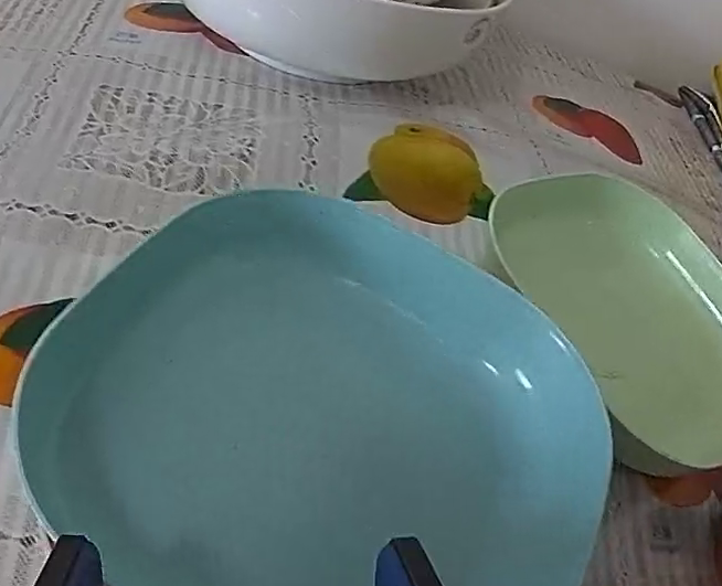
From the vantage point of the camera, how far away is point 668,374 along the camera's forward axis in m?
0.284

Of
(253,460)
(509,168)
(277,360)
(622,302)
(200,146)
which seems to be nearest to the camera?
(253,460)

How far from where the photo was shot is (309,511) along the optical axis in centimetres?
16.8

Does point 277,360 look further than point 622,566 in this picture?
No

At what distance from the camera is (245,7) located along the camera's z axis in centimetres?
28.8

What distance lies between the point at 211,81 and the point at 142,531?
0.236 m

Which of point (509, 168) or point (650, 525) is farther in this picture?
point (509, 168)

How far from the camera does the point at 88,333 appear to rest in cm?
16.4

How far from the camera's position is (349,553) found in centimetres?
16.4

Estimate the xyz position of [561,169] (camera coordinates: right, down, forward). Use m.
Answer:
(0.111, -0.069, 0.360)

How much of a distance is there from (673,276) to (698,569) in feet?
0.490

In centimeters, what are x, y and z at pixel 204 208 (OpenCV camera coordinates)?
(-4.5, -2.5, 19.3)

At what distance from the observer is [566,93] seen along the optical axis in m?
0.442

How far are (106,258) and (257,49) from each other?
143 millimetres

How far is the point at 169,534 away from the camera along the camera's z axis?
0.150 metres

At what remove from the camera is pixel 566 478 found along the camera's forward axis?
0.182 metres

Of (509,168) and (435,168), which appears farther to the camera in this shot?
(509,168)

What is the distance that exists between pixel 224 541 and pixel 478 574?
6.8 cm

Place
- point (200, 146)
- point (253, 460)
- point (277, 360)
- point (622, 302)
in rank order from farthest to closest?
point (622, 302)
point (200, 146)
point (277, 360)
point (253, 460)

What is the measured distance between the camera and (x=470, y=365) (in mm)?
210

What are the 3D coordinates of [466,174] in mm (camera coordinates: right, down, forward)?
(51, -56, 317)

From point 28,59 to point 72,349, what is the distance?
209 mm

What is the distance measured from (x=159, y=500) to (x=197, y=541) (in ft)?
0.045
